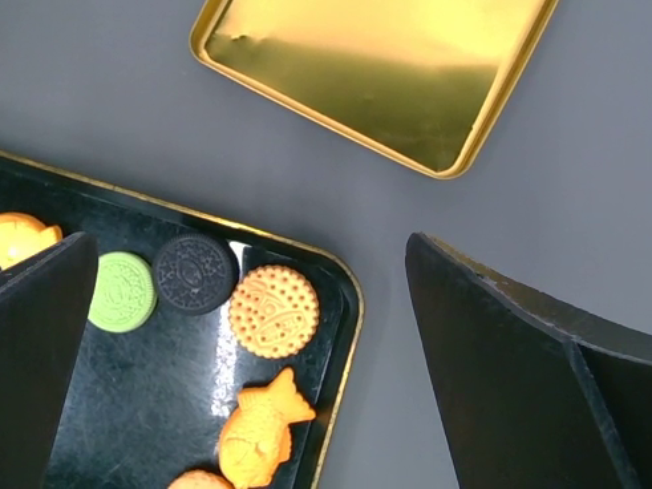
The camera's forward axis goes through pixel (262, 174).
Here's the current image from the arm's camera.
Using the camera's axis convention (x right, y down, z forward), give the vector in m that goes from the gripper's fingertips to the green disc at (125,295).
-0.072, 0.047, 0.139
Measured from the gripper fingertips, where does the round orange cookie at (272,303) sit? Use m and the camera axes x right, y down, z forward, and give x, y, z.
0.009, 0.048, 0.126
